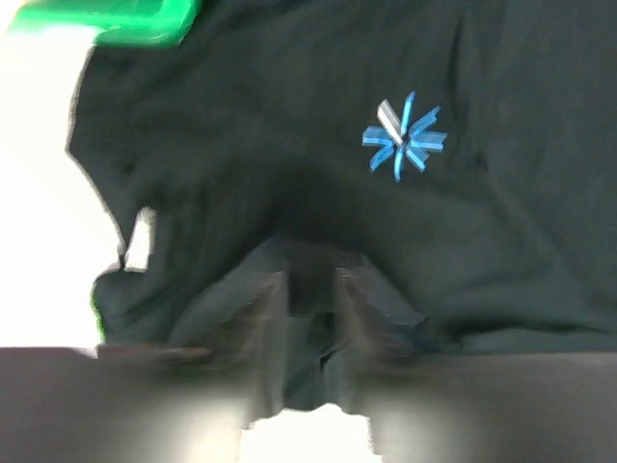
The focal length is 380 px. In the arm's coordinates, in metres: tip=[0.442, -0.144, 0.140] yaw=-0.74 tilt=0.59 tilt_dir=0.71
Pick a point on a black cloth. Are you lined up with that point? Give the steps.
Black cloth: pixel (229, 130)
Spot straight below the gripper: (298, 209)
Offset right in the image ≈ -0.044 m
Offset up in the image ≈ 0.054 m
Image right, in the arm's axes = (cos(yaw), sin(yaw)) = (cos(-0.74), sin(-0.74)) = (0.738, -0.674)
Image up, in the arm's axes = (-sin(yaw), cos(yaw)) = (0.674, 0.738)
Move = offset right × image right + offset up × image up = -0.044 × (0.738, -0.674) + 0.054 × (0.674, 0.738) = (0.004, 0.070) m
Goal = tip + move = (0.442, -0.144) + (0.004, 0.070) = (0.446, -0.074) m
Distance to move = √(0.004² + 0.070²) = 0.070 m
Lined up (within 0.02 m)? 0.070 ≥ 0.02, so no
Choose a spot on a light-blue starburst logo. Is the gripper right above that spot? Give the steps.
Light-blue starburst logo: pixel (399, 140)
Spot straight below the gripper: (298, 209)
Offset right in the image ≈ 0.069 m
Offset up in the image ≈ 0.046 m
Image right, in the arm's axes = (cos(yaw), sin(yaw)) = (cos(-0.74), sin(-0.74)) = (0.738, -0.674)
Image up, in the arm's axes = (-sin(yaw), cos(yaw)) = (0.674, 0.738)
Move = offset right × image right + offset up × image up = 0.069 × (0.738, -0.674) + 0.046 × (0.674, 0.738) = (0.082, -0.013) m
Goal = tip + move = (0.442, -0.144) + (0.082, -0.013) = (0.524, -0.157) m
Distance to move = √(0.082² + (-0.013)²) = 0.083 m
Lined up (within 0.02 m)? 0.083 ≥ 0.02, so no
